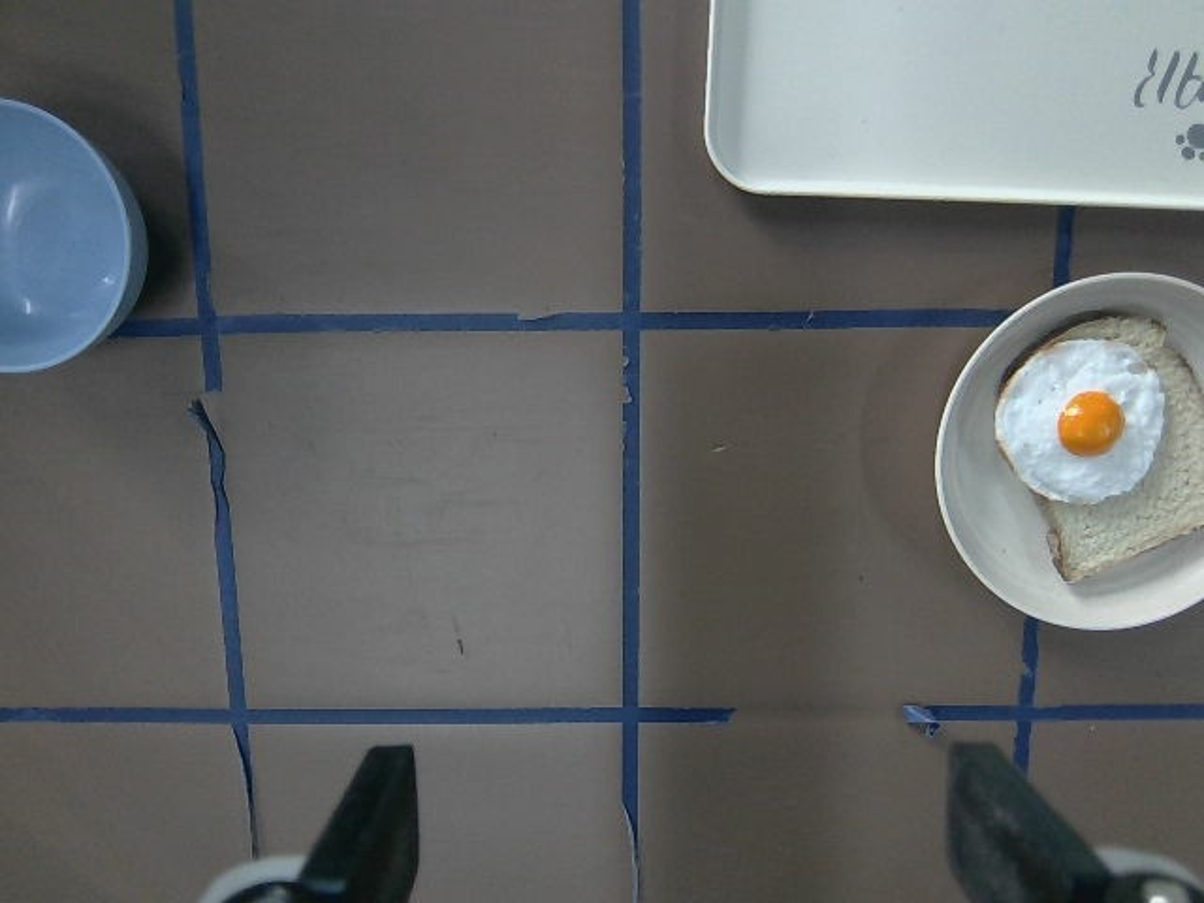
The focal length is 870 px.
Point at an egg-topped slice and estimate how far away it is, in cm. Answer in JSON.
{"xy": [1080, 409], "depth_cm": 46.8}
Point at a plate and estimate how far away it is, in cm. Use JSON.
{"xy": [998, 527], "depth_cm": 50.3}
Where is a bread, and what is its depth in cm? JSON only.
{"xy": [1093, 537], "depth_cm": 49.4}
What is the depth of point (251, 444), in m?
0.503
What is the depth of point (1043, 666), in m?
0.526
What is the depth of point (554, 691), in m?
0.529
